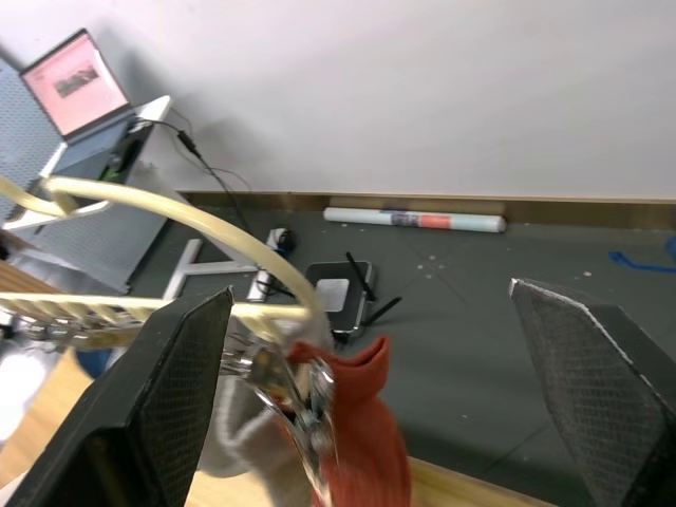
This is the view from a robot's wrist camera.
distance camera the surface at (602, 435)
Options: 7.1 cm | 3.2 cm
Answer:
7.1 cm
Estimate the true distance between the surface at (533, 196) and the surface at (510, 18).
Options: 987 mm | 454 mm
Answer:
454 mm
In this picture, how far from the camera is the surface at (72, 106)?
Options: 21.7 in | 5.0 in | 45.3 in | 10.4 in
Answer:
45.3 in
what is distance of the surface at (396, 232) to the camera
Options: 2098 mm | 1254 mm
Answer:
1254 mm
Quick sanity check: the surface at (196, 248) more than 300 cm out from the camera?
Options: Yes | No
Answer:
No
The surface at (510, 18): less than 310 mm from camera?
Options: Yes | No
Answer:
No
